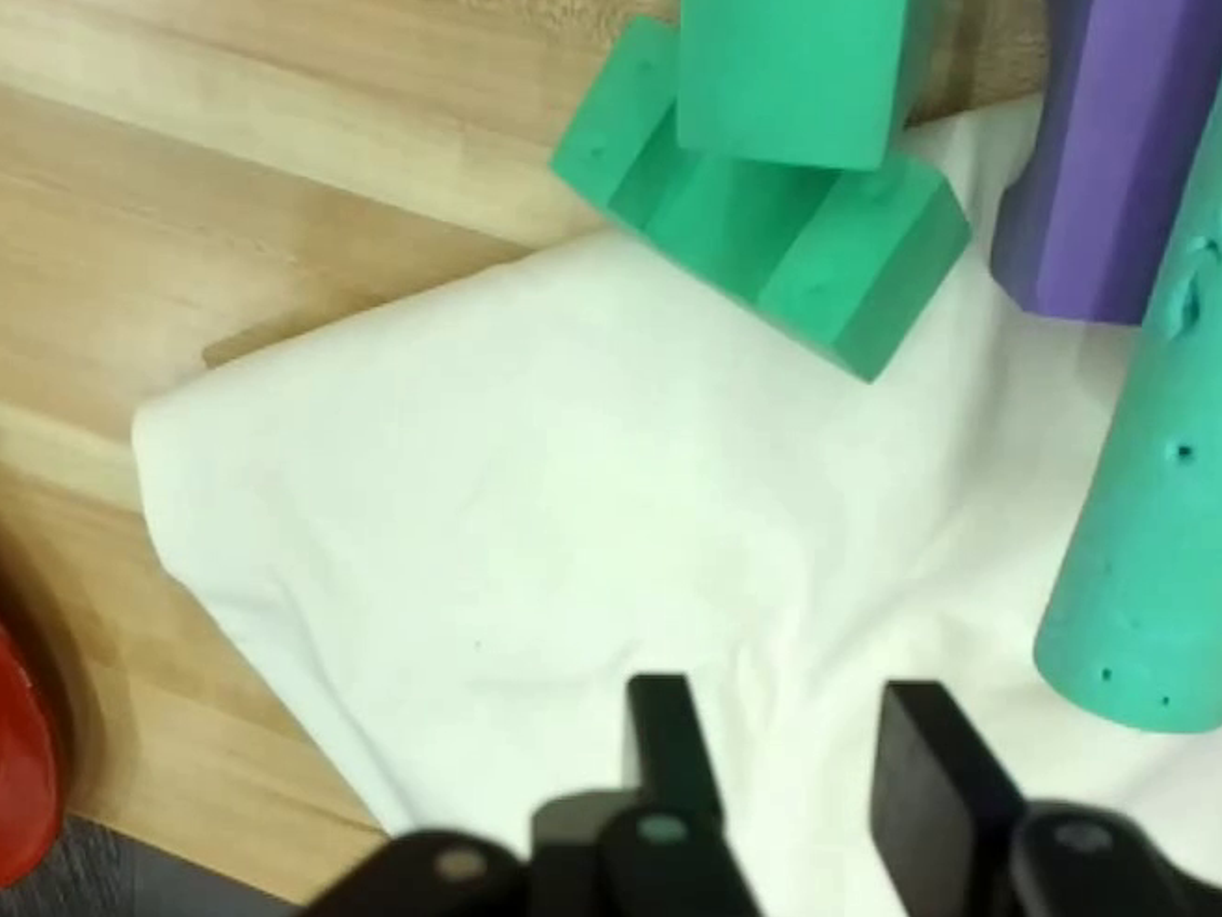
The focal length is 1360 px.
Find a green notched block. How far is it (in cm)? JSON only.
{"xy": [823, 244], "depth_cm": 25.4}
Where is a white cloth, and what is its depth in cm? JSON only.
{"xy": [534, 490], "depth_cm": 34.5}
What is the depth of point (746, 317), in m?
0.306
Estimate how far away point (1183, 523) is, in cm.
22.8
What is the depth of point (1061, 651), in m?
0.253
